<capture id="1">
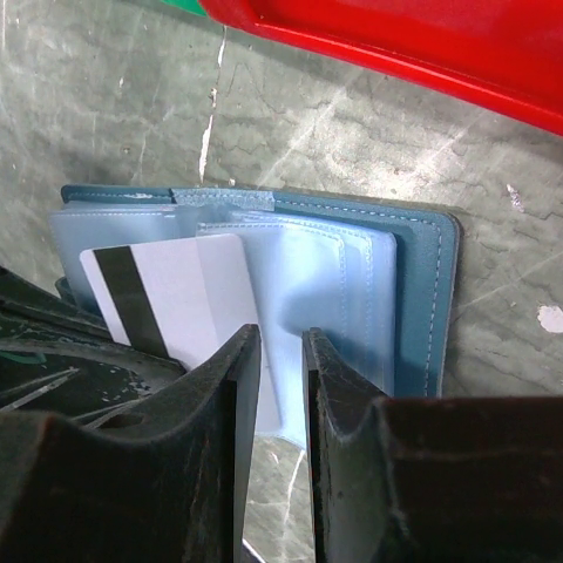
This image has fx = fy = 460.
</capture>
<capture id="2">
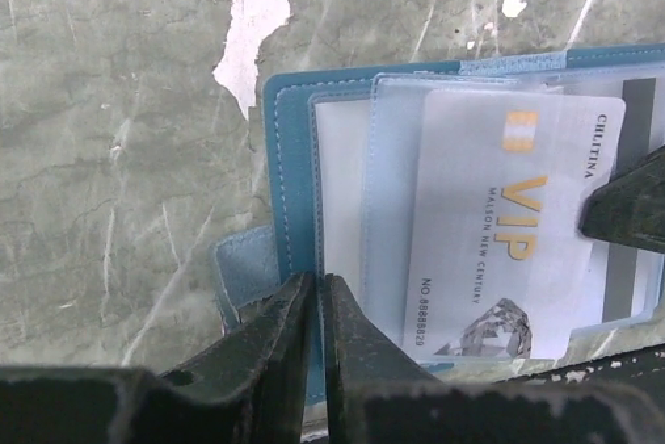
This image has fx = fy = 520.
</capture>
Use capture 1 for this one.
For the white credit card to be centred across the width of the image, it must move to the right.
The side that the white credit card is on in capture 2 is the right.
